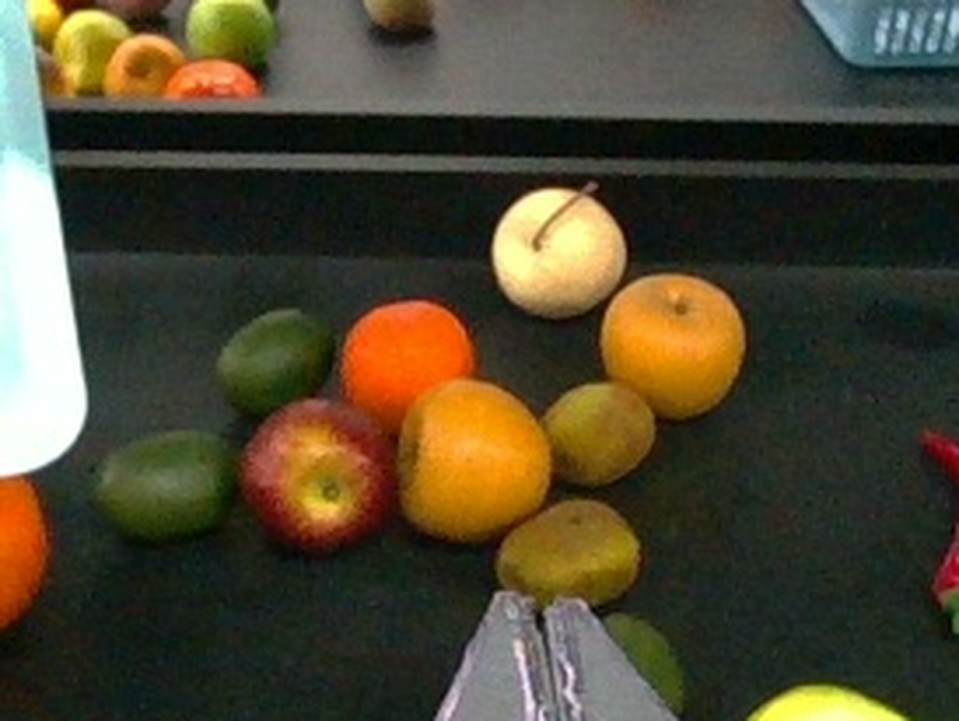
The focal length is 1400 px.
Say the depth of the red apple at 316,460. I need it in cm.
70.8 centimetres.
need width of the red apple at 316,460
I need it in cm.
7.9 centimetres.
